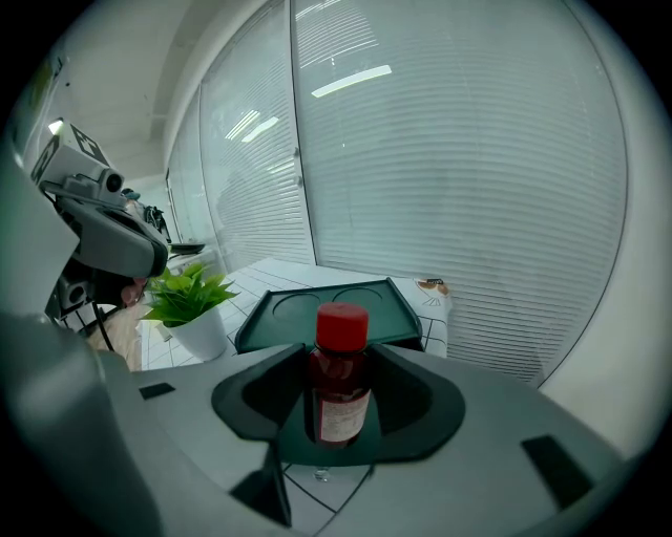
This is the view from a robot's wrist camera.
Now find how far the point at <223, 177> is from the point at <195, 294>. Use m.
1.015 m

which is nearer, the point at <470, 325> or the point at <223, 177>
the point at <470, 325>

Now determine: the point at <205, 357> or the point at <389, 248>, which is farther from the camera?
the point at <389, 248>

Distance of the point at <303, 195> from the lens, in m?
0.552 m

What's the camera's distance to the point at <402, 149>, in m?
0.350 m

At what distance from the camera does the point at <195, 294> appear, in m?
0.227 m

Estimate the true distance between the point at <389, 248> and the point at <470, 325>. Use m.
0.373 m

